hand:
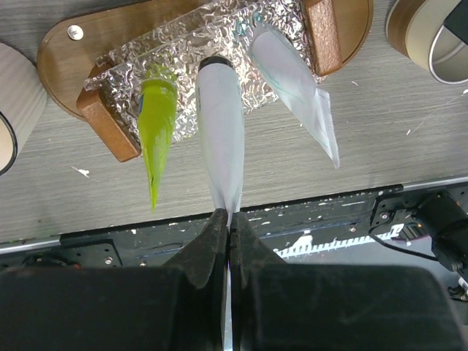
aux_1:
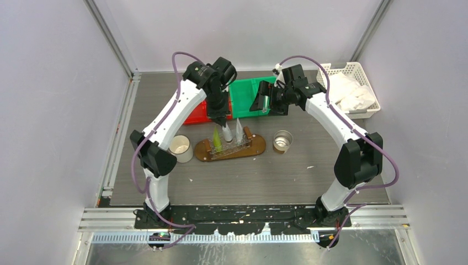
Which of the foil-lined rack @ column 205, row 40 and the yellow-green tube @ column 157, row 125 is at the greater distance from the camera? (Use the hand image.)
The foil-lined rack
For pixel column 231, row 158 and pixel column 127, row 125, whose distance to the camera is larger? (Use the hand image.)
Pixel column 127, row 125
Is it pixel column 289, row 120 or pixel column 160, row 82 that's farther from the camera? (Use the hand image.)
Pixel column 289, row 120
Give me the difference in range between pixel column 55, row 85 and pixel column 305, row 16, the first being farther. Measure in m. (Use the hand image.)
0.071 meters
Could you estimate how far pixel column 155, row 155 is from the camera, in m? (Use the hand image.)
0.175 meters
